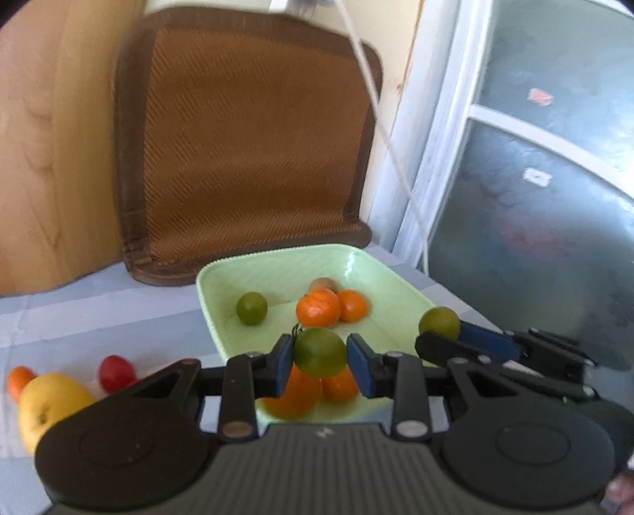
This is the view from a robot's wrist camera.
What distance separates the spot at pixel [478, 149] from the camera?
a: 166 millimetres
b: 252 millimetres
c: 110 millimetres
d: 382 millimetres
d: 382 millimetres
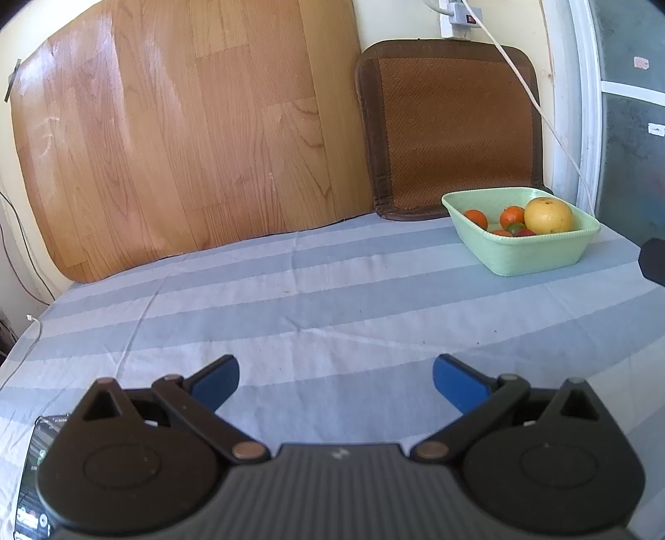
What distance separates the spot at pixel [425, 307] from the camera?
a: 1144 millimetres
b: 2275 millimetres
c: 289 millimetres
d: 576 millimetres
c: 289 millimetres
